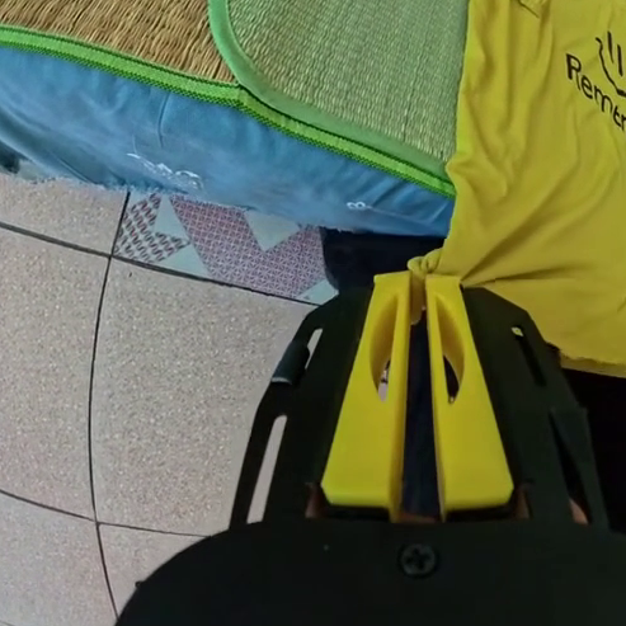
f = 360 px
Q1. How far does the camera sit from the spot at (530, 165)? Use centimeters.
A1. 30.1

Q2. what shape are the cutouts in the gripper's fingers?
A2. They're elongated, curved openings, roughly like half ovals.

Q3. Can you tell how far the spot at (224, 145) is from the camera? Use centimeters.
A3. 26.9

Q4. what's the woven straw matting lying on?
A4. It's on top of a blue fabric-covered surface.

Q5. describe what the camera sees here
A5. A black gripper with yellow fingers is pinching the edge of a yellow garment beside a blue-covered, bed-like surface topped with woven straw matting, above a tiled floor.

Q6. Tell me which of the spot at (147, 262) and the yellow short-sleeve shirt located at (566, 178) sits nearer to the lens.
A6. yellow short-sleeve shirt located at (566, 178)

